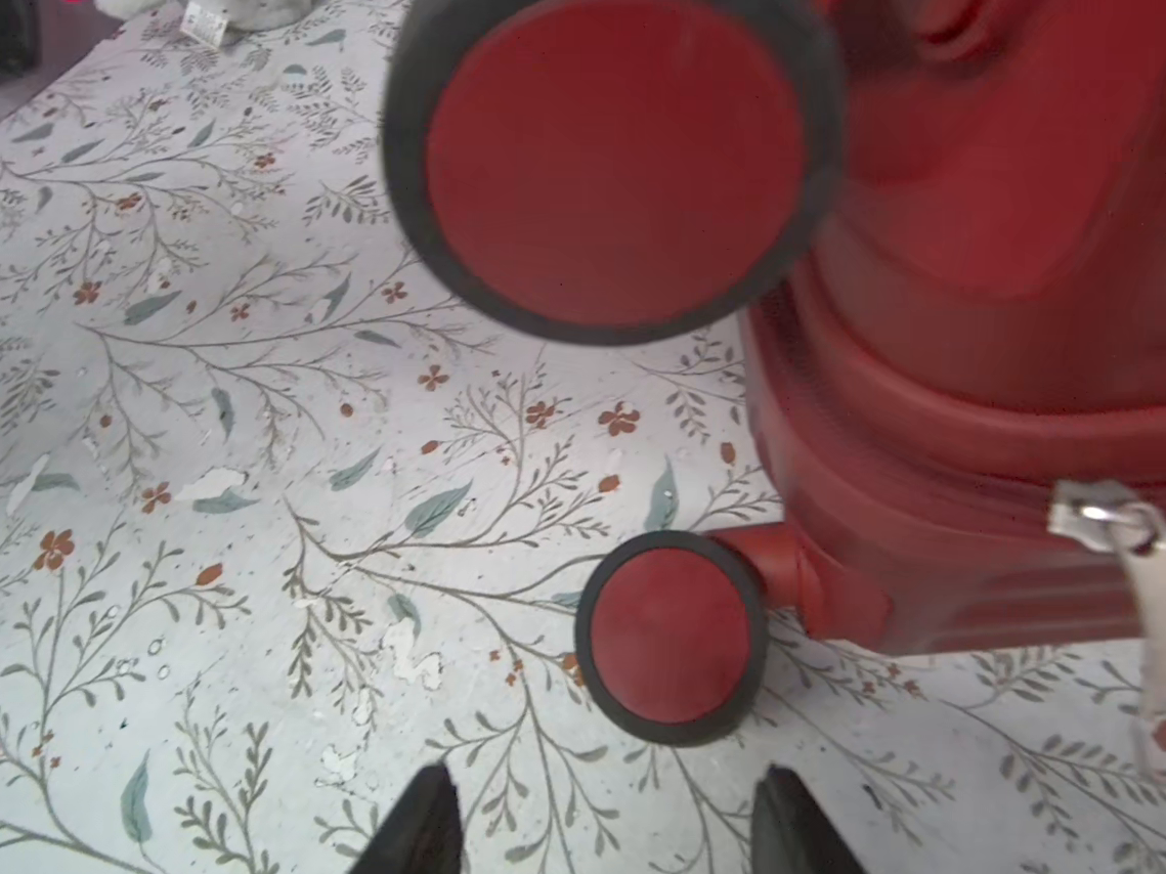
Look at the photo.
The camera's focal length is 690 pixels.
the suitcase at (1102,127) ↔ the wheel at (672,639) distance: 15.0 cm
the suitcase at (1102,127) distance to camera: 7.6 cm
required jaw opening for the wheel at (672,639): 5.4 cm
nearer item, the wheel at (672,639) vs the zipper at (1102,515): the zipper
